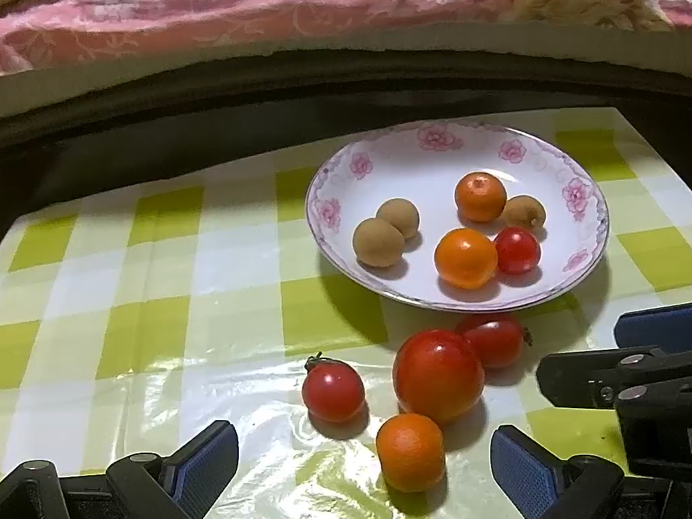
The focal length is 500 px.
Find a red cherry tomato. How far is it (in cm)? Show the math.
Position in the image: (518, 249)
Edges: (515, 227), (521, 274)
Apparent size = sqrt((521 - 515)^2 + (274 - 227)^2) = 47 px
True size: about 2.6 cm
Distance from the camera = focal length * true size / apparent size = 500 * 2.6 / 47 = 27.7 cm
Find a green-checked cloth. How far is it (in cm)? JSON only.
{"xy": [131, 317], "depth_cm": 27.6}
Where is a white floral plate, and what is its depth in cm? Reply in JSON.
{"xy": [418, 162], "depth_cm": 33.8}
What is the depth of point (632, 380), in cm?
11.2
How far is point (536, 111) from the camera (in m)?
0.35
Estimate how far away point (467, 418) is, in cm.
22.7
